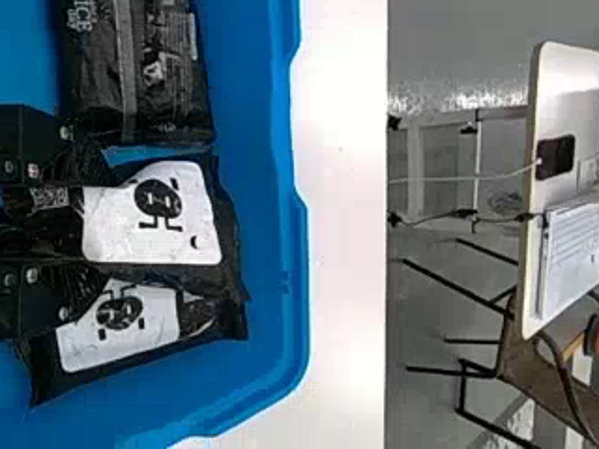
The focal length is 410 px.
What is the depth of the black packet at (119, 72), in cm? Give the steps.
Real span ≈ 7.7 cm
Edge pixels: (62, 72), (204, 72)
Apparent span = 204 − 62 = 142 px
Depth = focal length × real span ÷ apparent span = 410 × 7.7 ÷ 142 = 22.2 cm
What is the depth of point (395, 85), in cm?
164.5
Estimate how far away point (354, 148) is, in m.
0.37
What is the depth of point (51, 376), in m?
0.21
